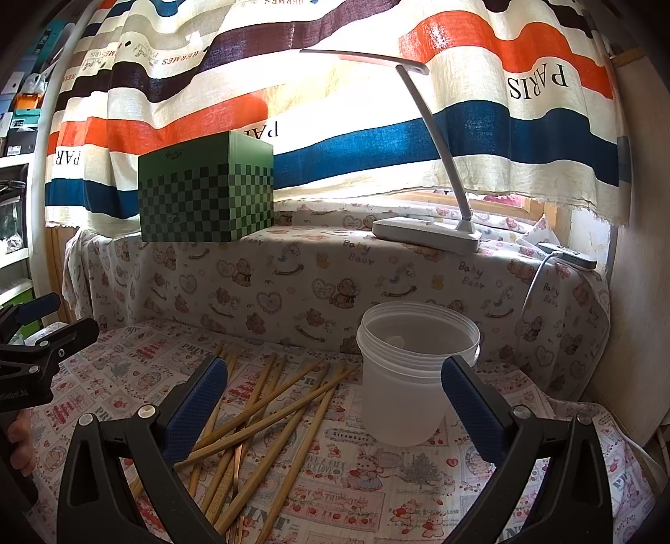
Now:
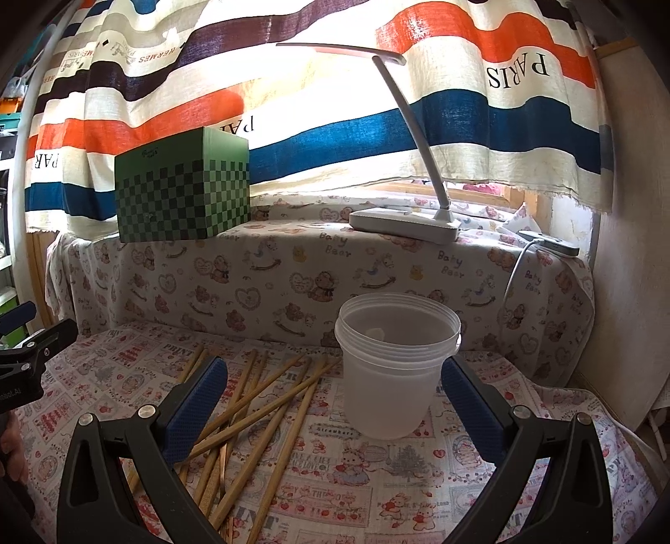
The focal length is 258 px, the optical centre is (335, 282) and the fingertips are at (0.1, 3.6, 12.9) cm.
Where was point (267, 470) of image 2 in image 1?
[281, 472]
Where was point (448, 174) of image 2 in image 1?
[471, 185]
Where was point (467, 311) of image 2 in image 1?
[486, 322]
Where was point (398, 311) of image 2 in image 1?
[418, 319]
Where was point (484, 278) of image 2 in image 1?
[504, 290]
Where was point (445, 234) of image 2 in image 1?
[467, 245]
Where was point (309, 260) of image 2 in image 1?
[332, 267]
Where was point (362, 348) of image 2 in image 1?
[382, 355]
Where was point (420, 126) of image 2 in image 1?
[443, 136]
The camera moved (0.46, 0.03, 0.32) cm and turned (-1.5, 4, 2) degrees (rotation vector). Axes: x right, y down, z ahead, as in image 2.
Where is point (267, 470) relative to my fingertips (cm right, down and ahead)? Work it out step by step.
Match in image 1: (281, 472)
Lens distortion: too large to triangulate
Depth ≈ 15.3 cm
Right of the camera ≈ -5.2 cm
Down from the camera ≈ 14.4 cm
From the fingertips = (right, down, depth) - fingertips = (-5.2, 14.4, 15.3) - (0.1, 3.6, 12.9) = (-5.3, 10.8, 2.4) cm
Is that point where the fingertips would close? no
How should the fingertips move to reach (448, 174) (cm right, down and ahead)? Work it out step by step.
Match in image 1: (471, 185)
Lens distortion: too large to triangulate
Depth ≈ 25.8 cm
Right of the camera ≈ 13.1 cm
Down from the camera ≈ -12.5 cm
From the fingertips = (right, down, depth) - fingertips = (13.1, -12.5, 25.8) - (0.1, 3.6, 12.9) = (13.0, -16.1, 12.9) cm
Is that point where the fingertips would close? no
